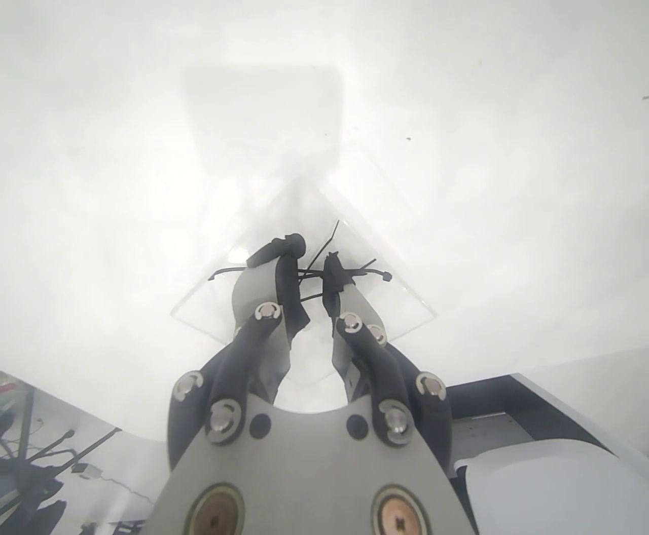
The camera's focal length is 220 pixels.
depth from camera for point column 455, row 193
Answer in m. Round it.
0.12m
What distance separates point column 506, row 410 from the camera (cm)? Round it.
44cm
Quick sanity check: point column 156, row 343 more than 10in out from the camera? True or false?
false
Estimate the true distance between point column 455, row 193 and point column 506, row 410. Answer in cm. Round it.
54cm
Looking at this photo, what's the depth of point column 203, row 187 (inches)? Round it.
5in
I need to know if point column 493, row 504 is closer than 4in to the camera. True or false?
false
